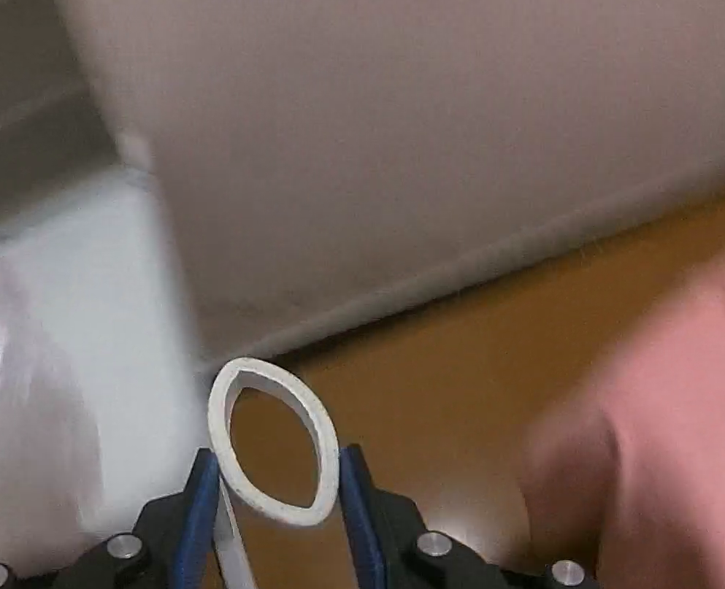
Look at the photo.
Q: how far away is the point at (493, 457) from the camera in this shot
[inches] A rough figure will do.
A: Approximately 33in.
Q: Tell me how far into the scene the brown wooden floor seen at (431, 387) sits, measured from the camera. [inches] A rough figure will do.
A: Close to 39in.
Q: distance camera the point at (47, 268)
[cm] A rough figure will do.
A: About 32cm.
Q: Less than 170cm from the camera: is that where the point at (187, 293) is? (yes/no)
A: yes
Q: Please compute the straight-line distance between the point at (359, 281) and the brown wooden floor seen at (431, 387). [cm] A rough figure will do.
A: roughly 28cm
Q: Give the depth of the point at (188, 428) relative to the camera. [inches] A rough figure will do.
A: The point at (188, 428) sits about 8in away.
